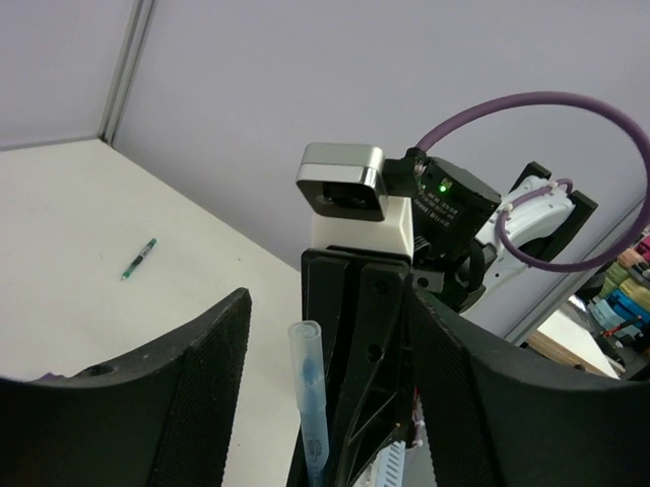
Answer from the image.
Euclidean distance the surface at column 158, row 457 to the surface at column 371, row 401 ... 157 millimeters
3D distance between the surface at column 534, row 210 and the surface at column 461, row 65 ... 396 millimeters
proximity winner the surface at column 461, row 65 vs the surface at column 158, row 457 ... the surface at column 158, row 457
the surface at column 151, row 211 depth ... 767 millimeters
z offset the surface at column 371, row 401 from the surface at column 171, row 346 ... 121 millimeters
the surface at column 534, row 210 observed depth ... 428 millimeters
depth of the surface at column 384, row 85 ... 749 millimeters
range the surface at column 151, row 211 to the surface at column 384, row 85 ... 506 millimeters
